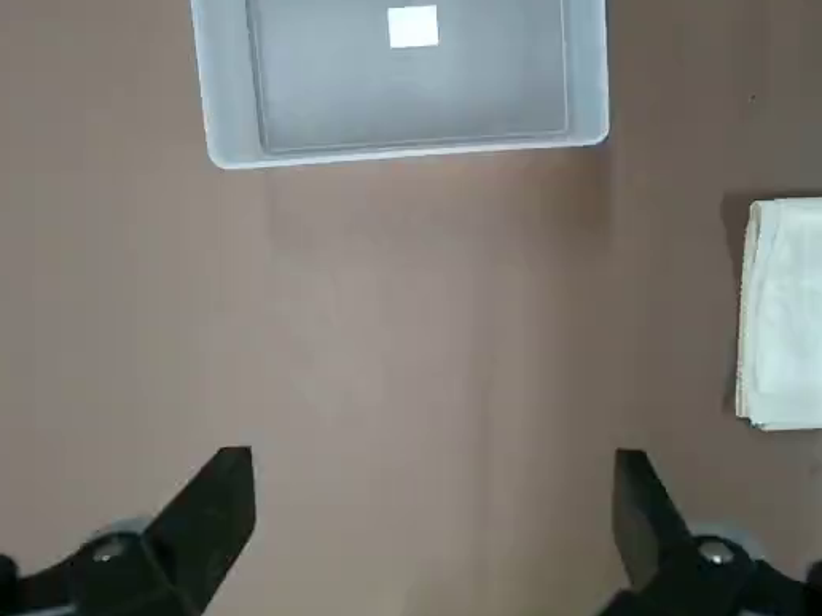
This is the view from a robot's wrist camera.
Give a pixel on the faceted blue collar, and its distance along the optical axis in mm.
No faceted blue collar in view, so I can't say.
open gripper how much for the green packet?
This photo doesn't show any green packet.
